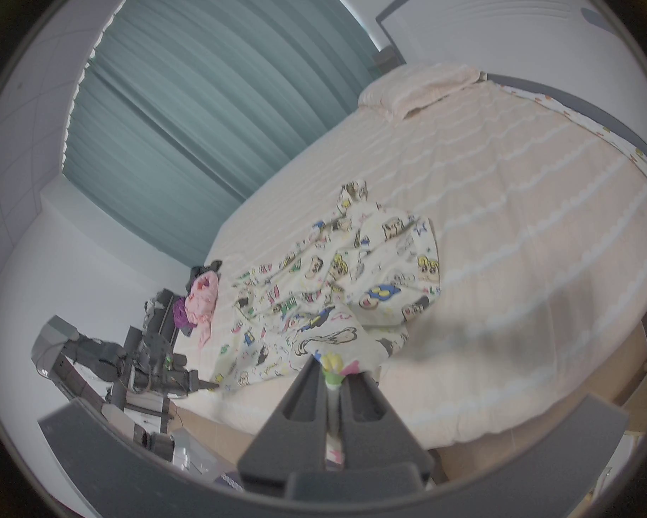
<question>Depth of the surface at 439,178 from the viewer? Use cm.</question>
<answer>30.7 cm</answer>
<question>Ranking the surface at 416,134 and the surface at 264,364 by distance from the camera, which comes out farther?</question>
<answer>The surface at 416,134</answer>
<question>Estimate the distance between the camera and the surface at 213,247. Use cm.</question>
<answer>136.0 cm</answer>
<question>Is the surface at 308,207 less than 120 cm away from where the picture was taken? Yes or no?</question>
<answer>Yes</answer>
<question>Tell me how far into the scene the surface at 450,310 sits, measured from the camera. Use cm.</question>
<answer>19.4 cm</answer>
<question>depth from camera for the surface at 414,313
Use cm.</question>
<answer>21.5 cm</answer>
